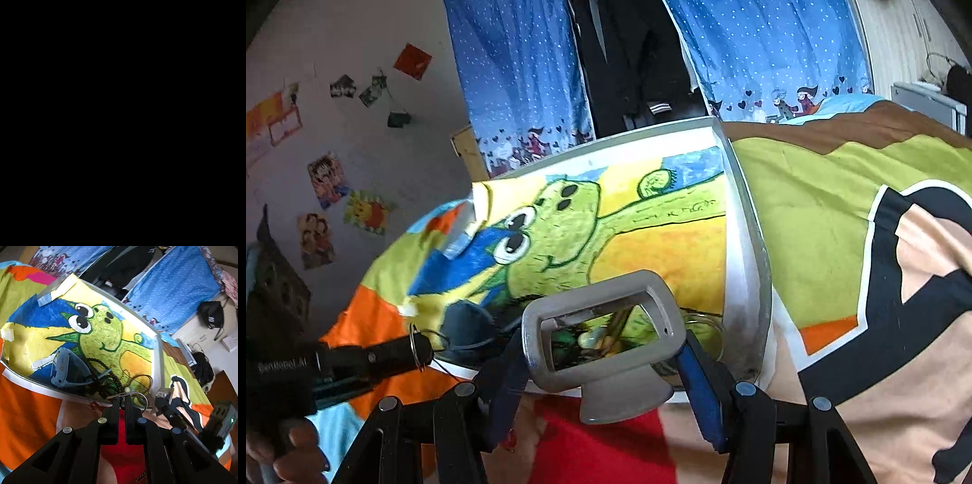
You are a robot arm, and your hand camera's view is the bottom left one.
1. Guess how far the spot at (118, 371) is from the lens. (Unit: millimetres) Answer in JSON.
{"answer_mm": 241}
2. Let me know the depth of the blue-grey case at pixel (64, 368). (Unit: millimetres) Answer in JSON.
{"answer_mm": 137}
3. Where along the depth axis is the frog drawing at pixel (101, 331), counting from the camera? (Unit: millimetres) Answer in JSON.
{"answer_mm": 245}
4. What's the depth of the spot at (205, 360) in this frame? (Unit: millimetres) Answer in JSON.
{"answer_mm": 991}
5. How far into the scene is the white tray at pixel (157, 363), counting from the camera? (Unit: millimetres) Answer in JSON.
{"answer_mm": 325}
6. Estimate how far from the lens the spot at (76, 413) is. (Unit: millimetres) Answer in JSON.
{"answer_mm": 166}
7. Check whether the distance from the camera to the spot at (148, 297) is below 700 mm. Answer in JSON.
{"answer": false}
